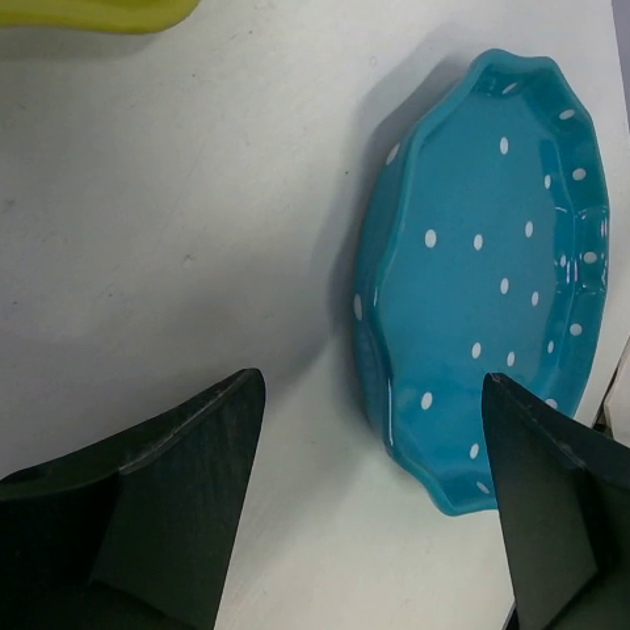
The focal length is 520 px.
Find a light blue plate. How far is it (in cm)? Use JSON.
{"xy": [481, 278], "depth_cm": 22.1}
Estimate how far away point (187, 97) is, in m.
0.120
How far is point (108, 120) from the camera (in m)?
0.108
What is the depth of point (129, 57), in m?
0.109
